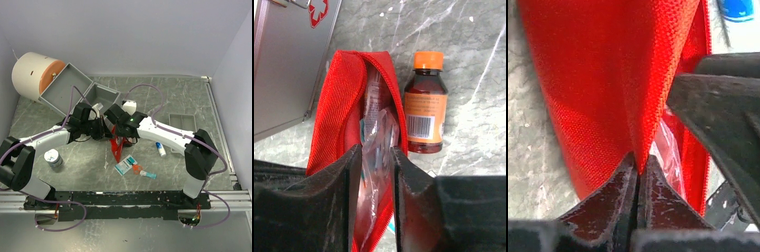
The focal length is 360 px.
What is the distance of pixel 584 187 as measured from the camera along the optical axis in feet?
0.697

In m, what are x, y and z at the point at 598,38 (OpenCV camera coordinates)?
(-0.015, -0.036, 0.148)

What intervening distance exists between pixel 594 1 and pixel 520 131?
0.109 metres

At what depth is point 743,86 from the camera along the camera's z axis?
115 mm

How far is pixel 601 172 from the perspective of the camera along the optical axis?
0.188 metres

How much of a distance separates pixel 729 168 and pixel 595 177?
8.5 centimetres

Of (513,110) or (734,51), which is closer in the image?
(513,110)

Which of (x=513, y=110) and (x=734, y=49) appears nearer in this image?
(x=513, y=110)

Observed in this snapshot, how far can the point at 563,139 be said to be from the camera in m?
0.205

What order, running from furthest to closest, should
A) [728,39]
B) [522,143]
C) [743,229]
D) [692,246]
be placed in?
1. [743,229]
2. [728,39]
3. [522,143]
4. [692,246]

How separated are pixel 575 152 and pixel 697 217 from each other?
12.4 centimetres

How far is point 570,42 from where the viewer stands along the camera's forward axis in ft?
0.529

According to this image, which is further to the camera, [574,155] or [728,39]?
[728,39]

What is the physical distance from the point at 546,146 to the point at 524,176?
2.3cm

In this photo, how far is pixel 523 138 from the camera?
8.74 inches

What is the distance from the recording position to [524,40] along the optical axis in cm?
20.6

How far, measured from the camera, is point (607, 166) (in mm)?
183

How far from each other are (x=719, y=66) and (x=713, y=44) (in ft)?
0.678

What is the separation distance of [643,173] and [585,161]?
0.275ft

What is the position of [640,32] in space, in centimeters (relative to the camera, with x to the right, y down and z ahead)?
(0.2, -3.1, 11.7)

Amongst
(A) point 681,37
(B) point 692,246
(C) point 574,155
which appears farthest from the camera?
(C) point 574,155

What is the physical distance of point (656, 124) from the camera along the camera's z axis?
4.73 inches

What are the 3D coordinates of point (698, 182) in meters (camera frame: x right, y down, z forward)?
(0.034, 0.030, 0.187)
